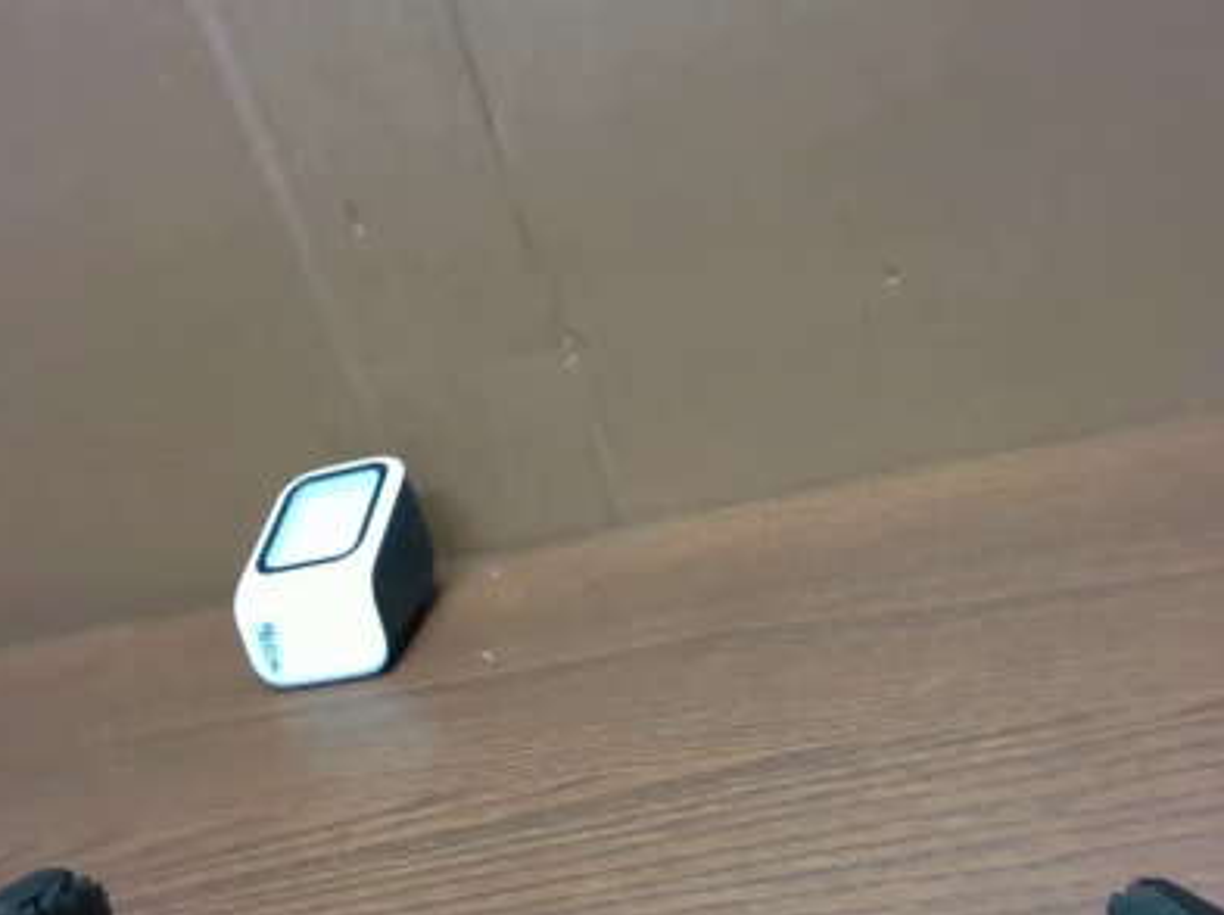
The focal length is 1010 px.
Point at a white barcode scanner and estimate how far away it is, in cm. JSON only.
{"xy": [331, 602], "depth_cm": 55.5}
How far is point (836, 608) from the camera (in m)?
0.50
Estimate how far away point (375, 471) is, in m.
0.62
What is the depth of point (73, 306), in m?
0.67
